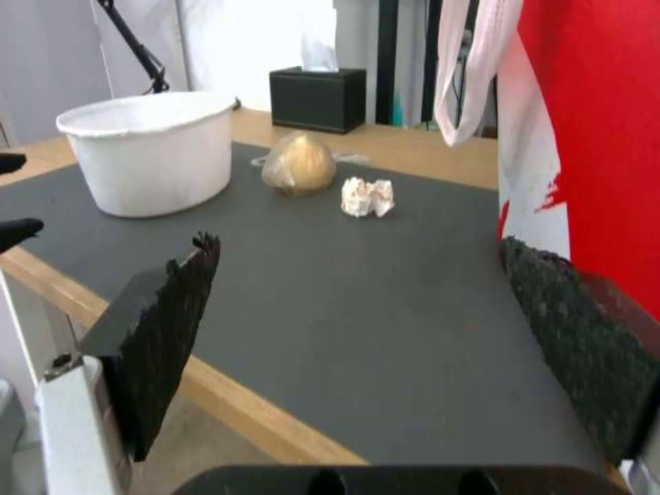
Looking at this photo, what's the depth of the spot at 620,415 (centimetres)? 8
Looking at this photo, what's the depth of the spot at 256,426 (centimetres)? 24
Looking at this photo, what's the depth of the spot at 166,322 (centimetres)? 9
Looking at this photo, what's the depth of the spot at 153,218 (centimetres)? 46
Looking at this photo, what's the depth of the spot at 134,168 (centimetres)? 40
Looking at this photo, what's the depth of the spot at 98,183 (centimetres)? 43
